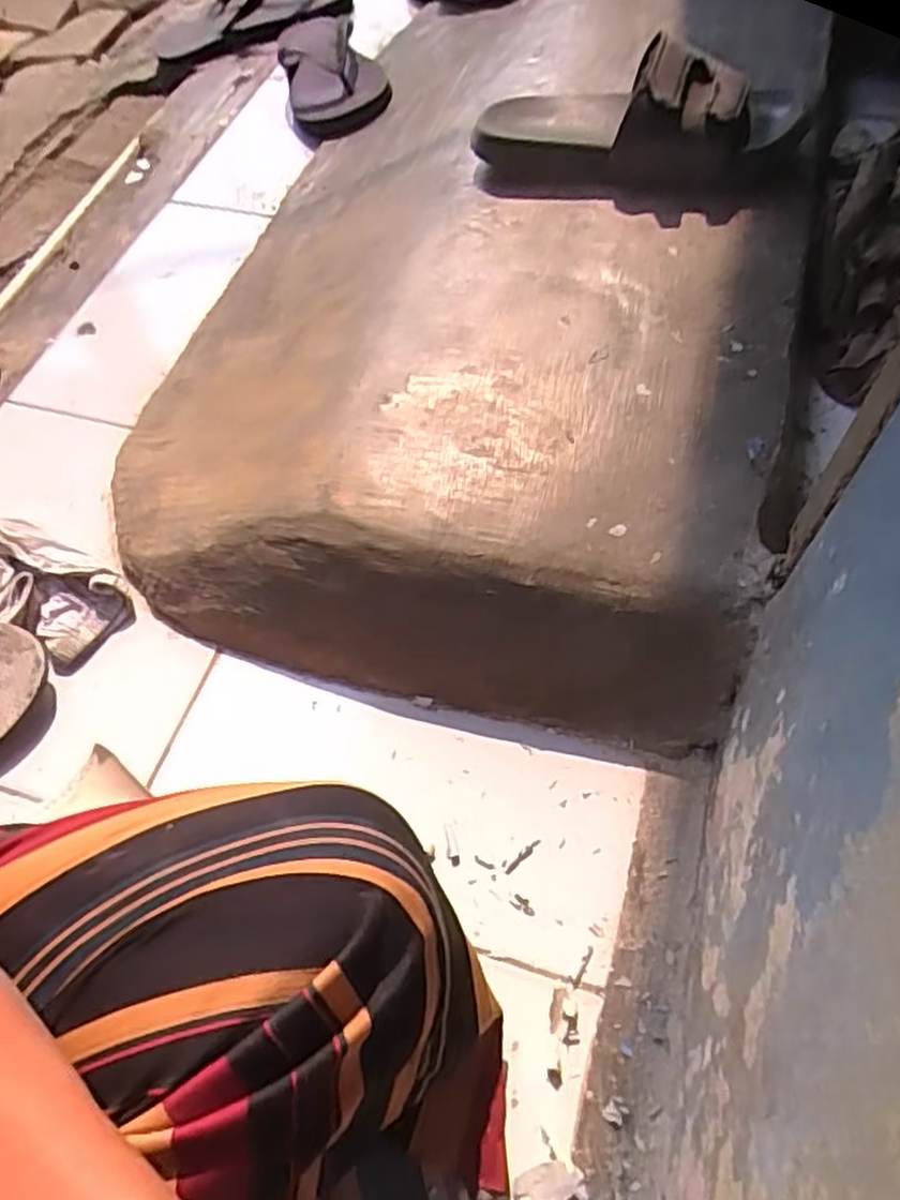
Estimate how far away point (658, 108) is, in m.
0.574
